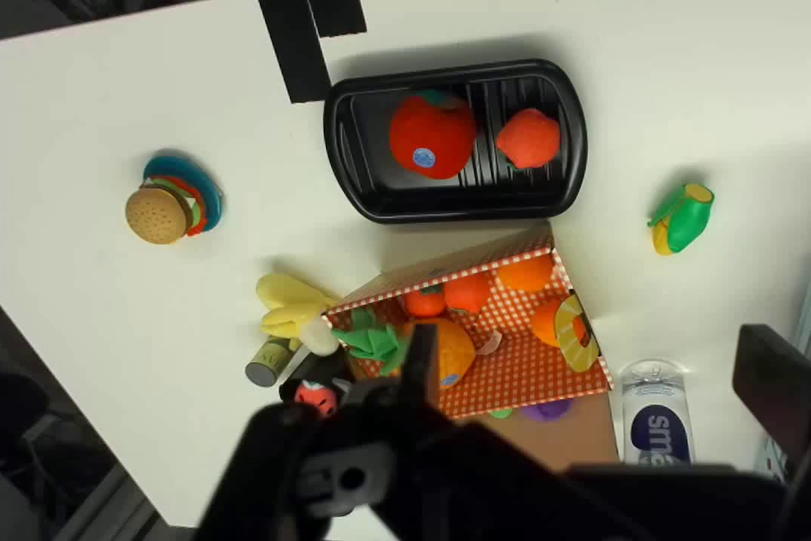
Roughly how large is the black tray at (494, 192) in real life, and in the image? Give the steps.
Actual size ≈ 26.1 cm
Opposite edges: (329, 159), (585, 133)
Size in pixels = √((585 - 329)² + (159 - 133)²) = 257 px
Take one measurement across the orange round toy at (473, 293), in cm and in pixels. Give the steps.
Actual size ≈ 4.9 cm
Opposite edges: (444, 293), (489, 293)
Size in pixels = 489 - 444 = 45 px
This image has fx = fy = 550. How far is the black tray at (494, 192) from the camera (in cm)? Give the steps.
Depth = focal length × actual size / size in pixels = 550 × 26.1 / 257 = 55.9 cm
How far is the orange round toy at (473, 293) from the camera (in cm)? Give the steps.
Depth = focal length × actual size / size in pixels = 550 × 4.9 / 45 = 59.9 cm
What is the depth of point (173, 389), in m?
0.892
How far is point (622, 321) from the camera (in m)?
0.637
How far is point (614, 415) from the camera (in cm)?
68.5
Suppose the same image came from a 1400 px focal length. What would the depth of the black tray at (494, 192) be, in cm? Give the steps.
Depth = focal length × actual size / size in pixels = 1400 × 26.1 / 257 = 142.2 cm
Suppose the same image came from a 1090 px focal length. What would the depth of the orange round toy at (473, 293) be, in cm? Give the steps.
Depth = focal length × actual size / size in pixels = 1090 × 4.9 / 45 = 118.7 cm
